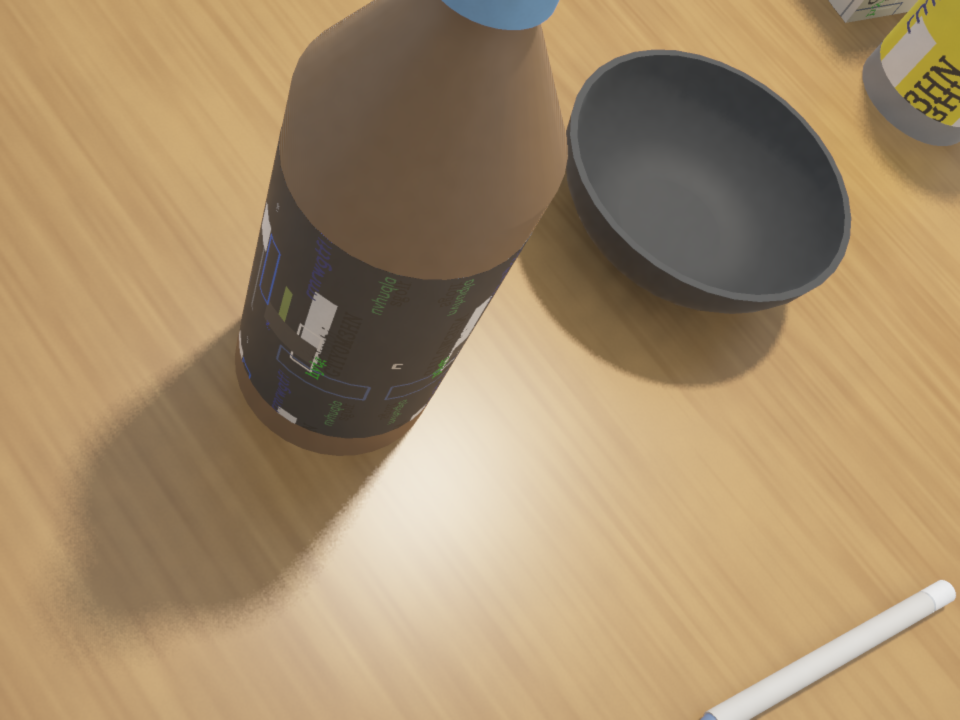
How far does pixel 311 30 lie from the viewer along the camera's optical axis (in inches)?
16.59

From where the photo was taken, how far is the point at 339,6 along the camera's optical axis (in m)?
0.433

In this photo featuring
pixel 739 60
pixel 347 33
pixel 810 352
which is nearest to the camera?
pixel 347 33

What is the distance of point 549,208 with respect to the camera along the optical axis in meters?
0.415

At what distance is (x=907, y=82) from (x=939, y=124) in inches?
1.09

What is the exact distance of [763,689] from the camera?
0.333 metres

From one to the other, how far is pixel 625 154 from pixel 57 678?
0.298 m

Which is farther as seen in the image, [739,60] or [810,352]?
[739,60]

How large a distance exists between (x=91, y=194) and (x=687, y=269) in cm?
23.4

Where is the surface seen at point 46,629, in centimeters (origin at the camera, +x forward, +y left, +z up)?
(28.3, 12.3, -7.6)

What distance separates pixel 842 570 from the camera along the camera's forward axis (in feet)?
1.232

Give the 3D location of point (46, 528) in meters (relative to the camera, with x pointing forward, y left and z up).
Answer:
(0.295, 0.128, -0.050)

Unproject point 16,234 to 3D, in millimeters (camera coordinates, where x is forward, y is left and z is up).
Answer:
(337, 156, 42)

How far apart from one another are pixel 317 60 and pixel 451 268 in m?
0.057

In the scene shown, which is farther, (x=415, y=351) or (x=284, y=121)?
(x=415, y=351)

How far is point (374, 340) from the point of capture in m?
0.267

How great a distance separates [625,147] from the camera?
43.4cm

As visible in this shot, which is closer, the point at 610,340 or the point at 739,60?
the point at 610,340

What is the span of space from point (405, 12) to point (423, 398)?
5.45 inches

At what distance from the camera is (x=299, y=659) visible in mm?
300

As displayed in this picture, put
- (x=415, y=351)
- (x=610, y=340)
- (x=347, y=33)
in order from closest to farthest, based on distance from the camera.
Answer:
(x=347, y=33)
(x=415, y=351)
(x=610, y=340)

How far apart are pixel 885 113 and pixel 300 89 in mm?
385

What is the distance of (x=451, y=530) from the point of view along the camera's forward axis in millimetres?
335
